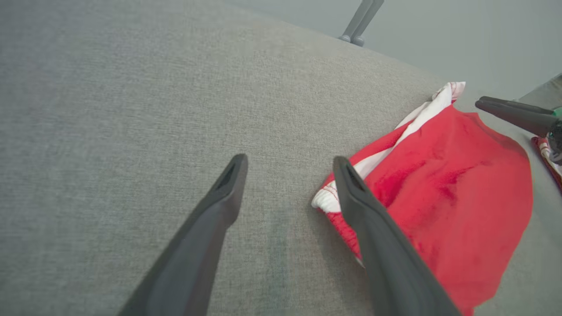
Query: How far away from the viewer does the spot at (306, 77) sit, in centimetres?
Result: 23.0
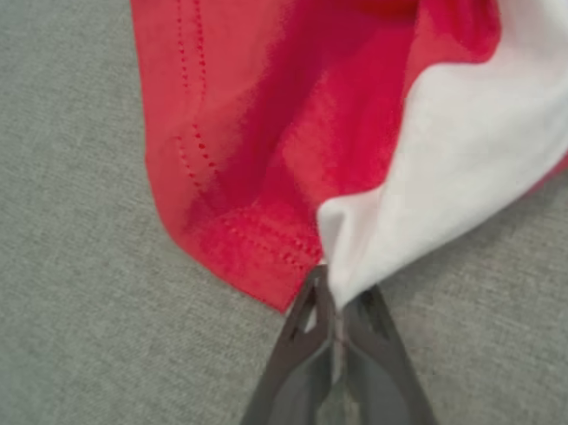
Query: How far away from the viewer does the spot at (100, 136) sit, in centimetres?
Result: 14.1
